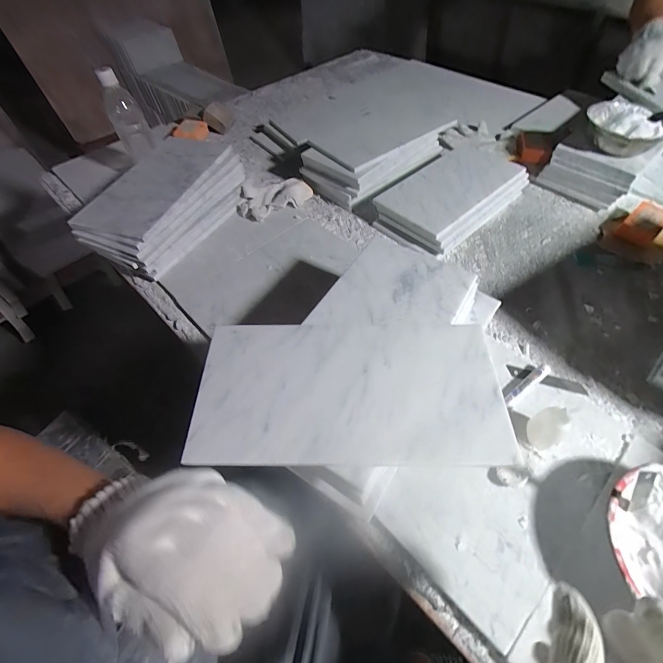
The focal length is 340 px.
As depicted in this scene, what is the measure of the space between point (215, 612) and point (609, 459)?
45.6cm

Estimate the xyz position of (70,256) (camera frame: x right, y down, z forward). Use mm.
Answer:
(-1152, -331, 1486)

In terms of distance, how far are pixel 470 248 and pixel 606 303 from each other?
23.7 centimetres

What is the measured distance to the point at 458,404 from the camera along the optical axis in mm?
328

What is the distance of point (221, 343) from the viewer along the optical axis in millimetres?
376

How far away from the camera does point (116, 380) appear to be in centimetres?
167.1

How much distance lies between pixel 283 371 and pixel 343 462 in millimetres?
111

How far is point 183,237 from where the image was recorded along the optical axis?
630mm

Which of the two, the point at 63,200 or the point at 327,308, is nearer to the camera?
the point at 327,308

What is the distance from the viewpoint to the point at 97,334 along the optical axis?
5.278 ft

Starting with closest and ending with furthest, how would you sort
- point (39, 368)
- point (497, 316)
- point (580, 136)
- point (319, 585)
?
point (319, 585)
point (497, 316)
point (580, 136)
point (39, 368)

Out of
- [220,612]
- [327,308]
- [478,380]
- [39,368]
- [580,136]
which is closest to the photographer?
[220,612]

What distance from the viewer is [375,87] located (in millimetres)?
1054

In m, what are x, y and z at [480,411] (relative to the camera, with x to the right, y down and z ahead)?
(0.144, 0.077, 0.326)

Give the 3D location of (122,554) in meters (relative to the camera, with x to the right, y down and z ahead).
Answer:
(-0.128, 0.137, 0.207)

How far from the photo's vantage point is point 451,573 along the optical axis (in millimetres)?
348

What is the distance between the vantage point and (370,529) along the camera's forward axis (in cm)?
38.3

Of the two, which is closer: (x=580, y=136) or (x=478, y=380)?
(x=478, y=380)

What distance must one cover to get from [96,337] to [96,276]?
11.54 inches

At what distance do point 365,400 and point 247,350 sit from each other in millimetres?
142

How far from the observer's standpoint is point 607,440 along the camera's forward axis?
0.422m

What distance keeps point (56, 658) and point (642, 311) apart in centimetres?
78.2

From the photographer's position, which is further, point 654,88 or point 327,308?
point 654,88
